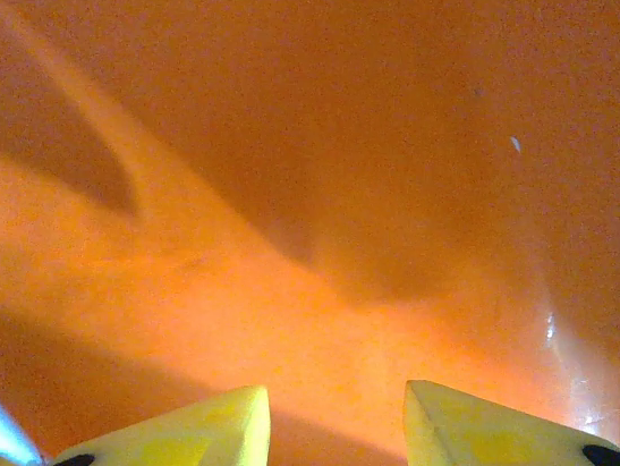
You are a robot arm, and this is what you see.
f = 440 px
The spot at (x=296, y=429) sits 124 millimetres from the camera.
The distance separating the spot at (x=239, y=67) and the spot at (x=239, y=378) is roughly 80 millimetres.
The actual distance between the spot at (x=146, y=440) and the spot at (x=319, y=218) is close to 59 millimetres.
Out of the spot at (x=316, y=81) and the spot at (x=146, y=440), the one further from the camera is the spot at (x=316, y=81).
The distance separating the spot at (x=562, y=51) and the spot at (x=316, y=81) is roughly 52 millimetres.
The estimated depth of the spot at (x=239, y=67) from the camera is 99 millimetres.
